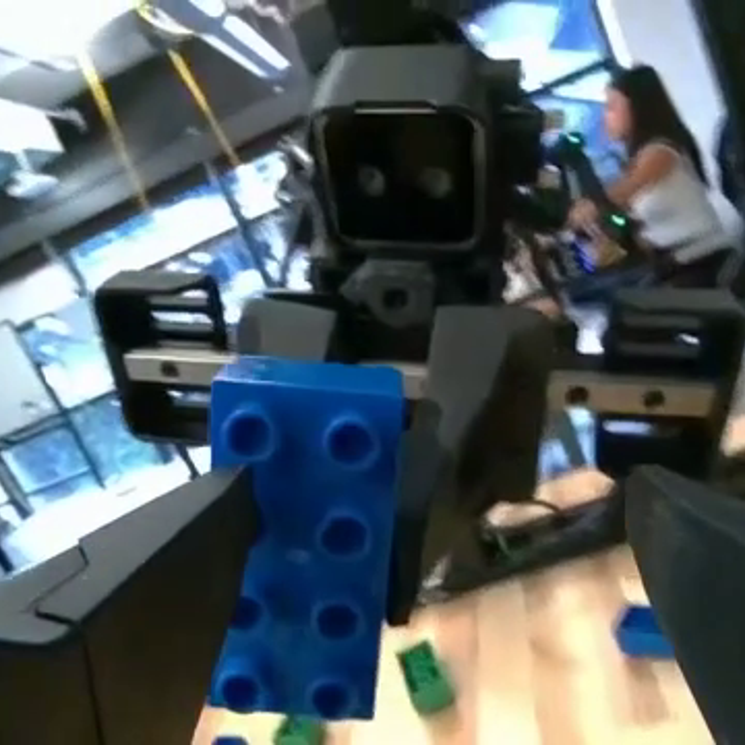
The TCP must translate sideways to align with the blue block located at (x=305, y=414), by two centimetres to the left.
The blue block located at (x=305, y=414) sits eleven centimetres from the camera.
